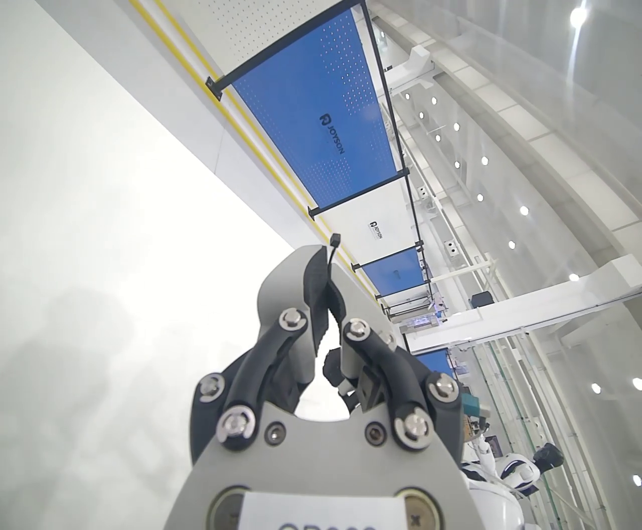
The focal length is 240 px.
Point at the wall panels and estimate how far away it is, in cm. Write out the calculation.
Pixel: (322, 109)
Edges: (287, 45), (378, 183)
Size in pixels = √((378 − 287)² + (183 − 45)²) = 165 px
Real size ≈ 134.7 cm
Distance = focal length × real size ÷ size in pixels = 240 × 134.7 ÷ 165 = 195.9 cm
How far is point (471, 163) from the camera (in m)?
5.45
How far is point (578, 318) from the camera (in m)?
3.74
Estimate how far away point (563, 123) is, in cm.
360.8
